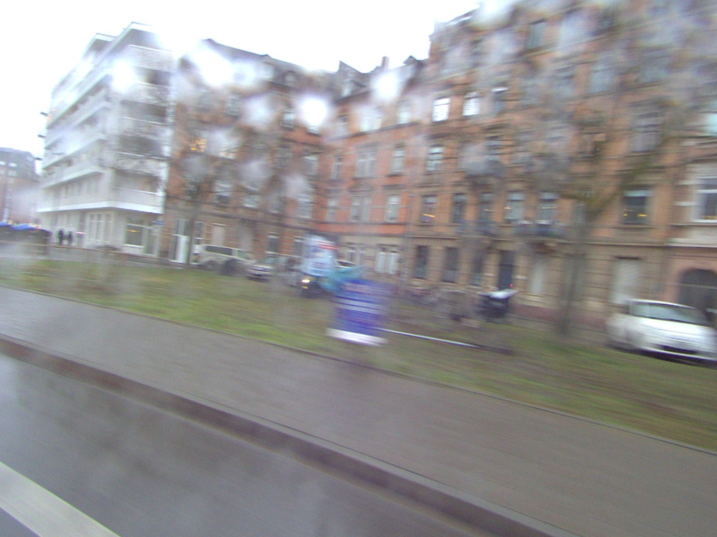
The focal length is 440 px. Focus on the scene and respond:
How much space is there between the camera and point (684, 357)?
10.8 metres

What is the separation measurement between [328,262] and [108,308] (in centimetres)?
855

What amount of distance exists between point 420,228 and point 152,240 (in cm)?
2566

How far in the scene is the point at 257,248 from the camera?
3882 centimetres

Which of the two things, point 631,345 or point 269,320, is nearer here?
point 269,320

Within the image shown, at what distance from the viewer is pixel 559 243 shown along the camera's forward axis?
25.1m

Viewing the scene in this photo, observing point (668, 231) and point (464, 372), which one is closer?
point (464, 372)

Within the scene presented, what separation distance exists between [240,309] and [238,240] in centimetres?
2835

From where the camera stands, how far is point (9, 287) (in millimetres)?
10165

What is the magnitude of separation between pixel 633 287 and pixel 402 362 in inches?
810

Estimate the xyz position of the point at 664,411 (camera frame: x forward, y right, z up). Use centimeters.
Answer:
(600, 407, -184)

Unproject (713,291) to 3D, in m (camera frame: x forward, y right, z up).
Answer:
(20.68, 16.14, -1.03)

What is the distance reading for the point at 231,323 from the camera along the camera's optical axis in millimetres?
8822

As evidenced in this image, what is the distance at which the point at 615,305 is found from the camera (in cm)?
2316

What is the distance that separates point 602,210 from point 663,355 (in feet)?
12.6

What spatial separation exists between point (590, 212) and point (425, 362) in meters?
5.32

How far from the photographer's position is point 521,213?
89.0ft

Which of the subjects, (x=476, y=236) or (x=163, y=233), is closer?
(x=476, y=236)

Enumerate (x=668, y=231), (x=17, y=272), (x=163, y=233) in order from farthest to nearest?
(x=163, y=233) > (x=668, y=231) > (x=17, y=272)

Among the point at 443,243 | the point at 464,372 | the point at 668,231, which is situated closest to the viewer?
the point at 464,372

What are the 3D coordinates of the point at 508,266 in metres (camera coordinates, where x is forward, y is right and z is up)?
(27.47, 9.19, 0.09)

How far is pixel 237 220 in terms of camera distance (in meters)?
37.1

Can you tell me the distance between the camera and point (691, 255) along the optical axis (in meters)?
21.2
